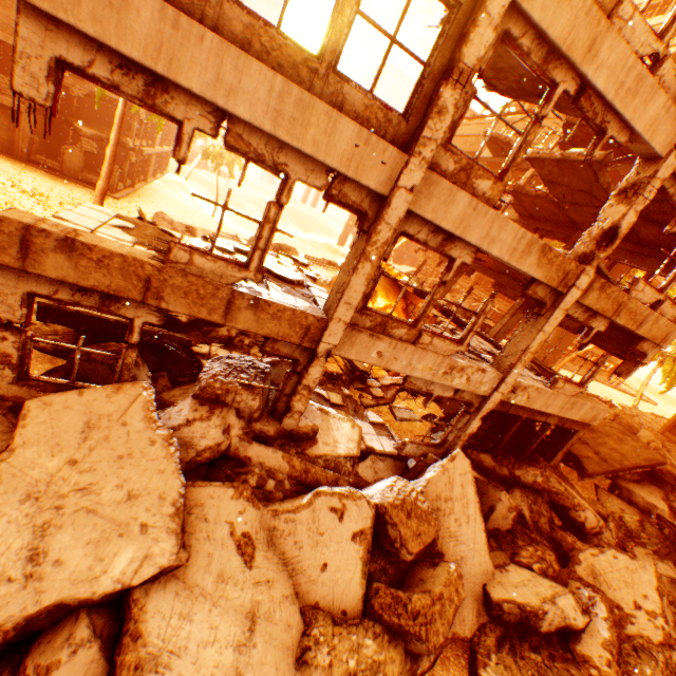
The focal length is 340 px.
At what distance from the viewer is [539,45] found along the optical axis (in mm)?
5191

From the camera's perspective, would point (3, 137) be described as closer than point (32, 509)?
No

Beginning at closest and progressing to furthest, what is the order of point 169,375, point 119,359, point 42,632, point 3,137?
point 42,632 → point 119,359 → point 169,375 → point 3,137

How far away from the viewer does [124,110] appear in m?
16.5

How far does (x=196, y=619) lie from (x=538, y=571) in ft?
22.9

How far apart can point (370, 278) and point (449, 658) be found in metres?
7.05

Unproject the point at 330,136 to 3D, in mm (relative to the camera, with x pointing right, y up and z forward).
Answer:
(-115, 2909, 4887)

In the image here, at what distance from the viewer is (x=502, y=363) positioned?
8.61 m

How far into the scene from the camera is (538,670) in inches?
243

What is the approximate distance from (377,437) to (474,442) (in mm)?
3543

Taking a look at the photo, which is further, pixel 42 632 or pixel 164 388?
pixel 164 388

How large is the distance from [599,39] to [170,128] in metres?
43.9

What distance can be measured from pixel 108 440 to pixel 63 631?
205 cm

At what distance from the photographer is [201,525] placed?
499 cm

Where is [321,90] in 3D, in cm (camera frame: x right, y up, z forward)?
(-23, 344, 470)

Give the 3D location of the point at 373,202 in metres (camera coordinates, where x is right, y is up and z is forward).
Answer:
(0.59, 2.25, 5.61)

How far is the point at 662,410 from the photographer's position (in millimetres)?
50938

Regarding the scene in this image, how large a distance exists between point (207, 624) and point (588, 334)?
1011cm

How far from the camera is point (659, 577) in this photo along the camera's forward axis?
7.50 metres

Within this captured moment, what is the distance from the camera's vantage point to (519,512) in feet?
29.5

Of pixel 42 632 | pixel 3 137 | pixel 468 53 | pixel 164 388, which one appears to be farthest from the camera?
pixel 3 137

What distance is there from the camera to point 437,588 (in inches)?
228
